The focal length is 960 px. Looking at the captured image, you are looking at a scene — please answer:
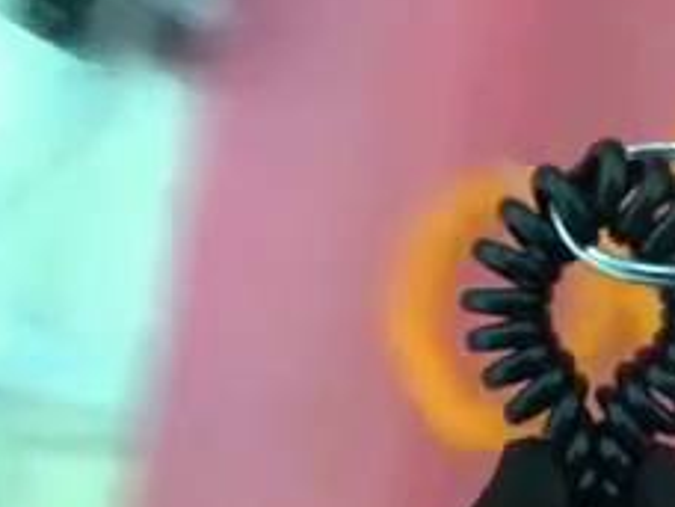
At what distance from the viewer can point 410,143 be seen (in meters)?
0.216

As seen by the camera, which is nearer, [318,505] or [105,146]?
[318,505]

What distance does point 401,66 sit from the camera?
0.222 m

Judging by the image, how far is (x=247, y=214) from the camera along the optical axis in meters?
0.233

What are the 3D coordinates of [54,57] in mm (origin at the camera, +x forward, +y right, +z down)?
(278, -73, -51)

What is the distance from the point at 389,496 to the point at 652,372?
0.111 meters

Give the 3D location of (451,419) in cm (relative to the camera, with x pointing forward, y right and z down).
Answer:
(19.4, 2.4, 3.4)

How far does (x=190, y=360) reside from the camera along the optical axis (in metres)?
0.231

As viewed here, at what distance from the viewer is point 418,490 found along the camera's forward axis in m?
0.195

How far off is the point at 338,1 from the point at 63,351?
109 millimetres

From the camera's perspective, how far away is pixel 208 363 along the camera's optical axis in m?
0.229

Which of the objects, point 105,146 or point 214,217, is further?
point 105,146

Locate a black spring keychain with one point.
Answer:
(611, 306)

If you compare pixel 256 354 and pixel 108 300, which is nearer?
pixel 256 354

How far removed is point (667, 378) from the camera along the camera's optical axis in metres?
0.097

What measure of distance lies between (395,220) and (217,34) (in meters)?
0.073

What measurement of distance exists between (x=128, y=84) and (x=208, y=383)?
0.083 metres

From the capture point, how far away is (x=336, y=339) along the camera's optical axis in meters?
0.214
